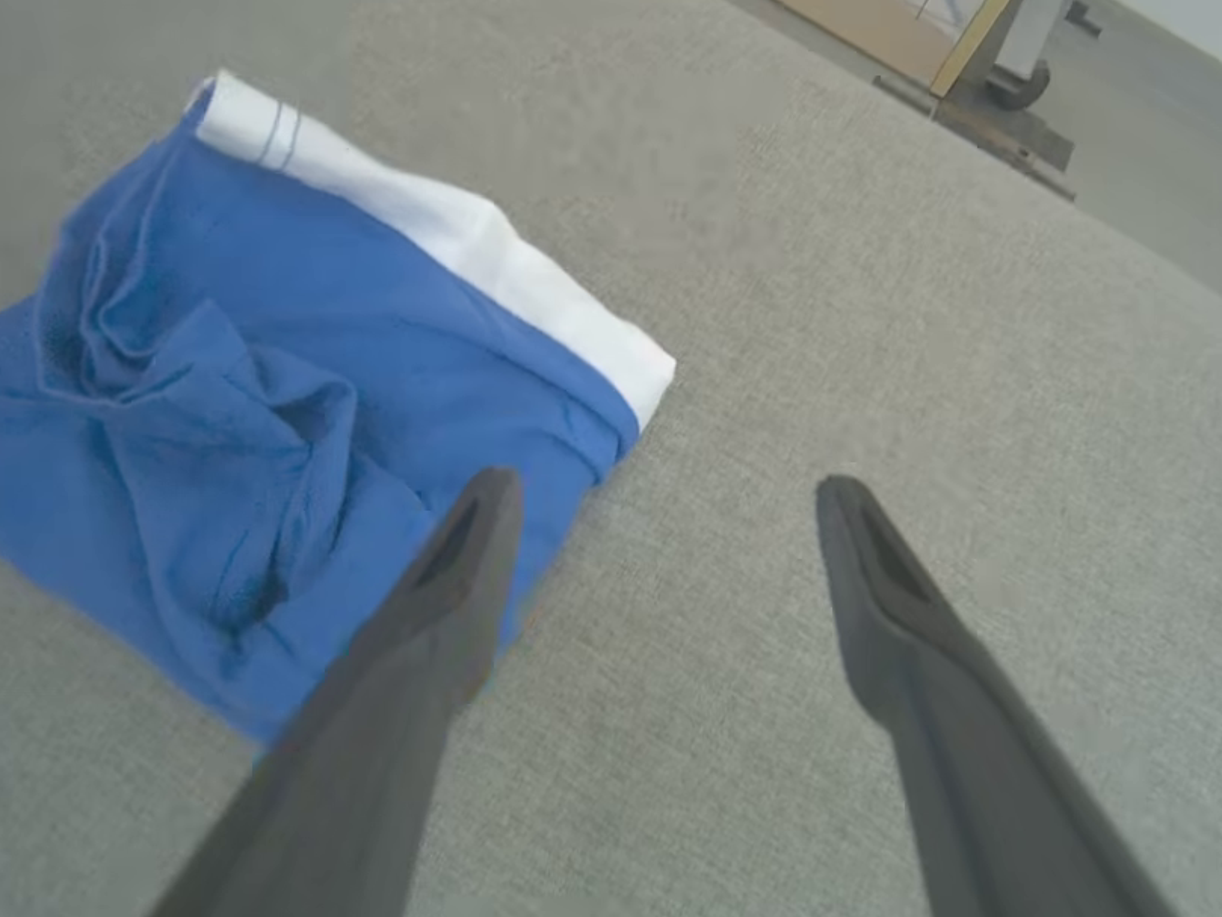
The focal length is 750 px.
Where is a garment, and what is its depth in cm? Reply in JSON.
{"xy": [206, 431], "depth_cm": 16.8}
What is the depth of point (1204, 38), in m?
0.80
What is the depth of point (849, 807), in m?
0.21
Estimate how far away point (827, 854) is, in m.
0.21
